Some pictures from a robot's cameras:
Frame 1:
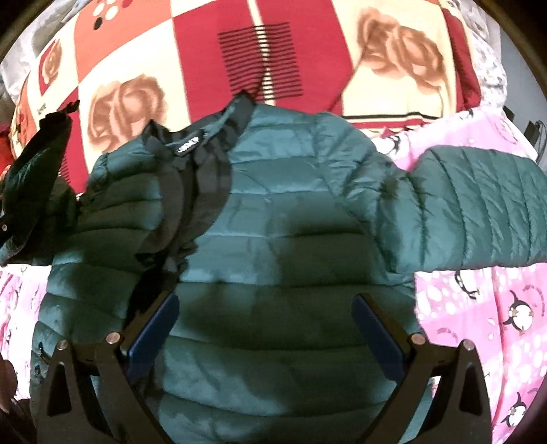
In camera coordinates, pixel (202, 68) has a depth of 22.9 centimeters.
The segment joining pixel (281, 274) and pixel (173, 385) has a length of 11.9 centimeters.
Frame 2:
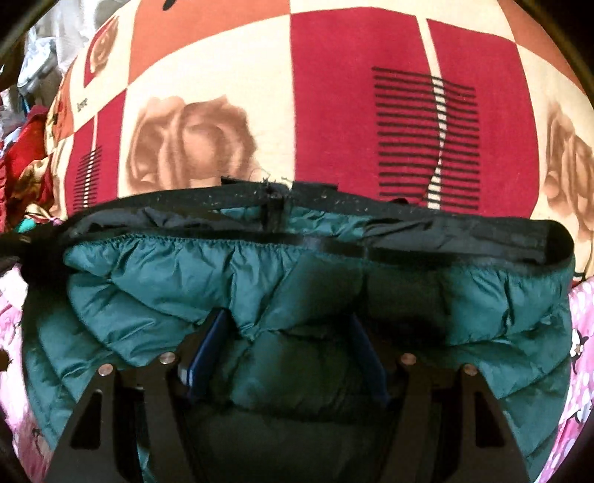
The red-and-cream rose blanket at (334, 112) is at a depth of 15.8 centimeters.
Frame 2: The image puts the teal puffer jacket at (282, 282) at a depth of 11.8 centimeters.
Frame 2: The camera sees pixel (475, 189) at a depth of 14.3 centimeters.
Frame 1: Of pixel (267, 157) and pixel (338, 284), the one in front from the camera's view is pixel (338, 284).
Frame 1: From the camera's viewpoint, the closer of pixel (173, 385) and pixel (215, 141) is pixel (173, 385).
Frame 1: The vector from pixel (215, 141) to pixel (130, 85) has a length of 21.0 centimeters.
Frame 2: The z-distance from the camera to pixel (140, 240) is 11.7 centimeters.
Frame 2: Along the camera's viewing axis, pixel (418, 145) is 14.8 centimeters out.
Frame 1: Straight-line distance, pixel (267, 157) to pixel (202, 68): 18.2 centimeters.
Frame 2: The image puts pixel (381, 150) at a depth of 15.9 centimeters.
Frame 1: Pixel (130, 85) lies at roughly 23.3 centimeters from the camera.
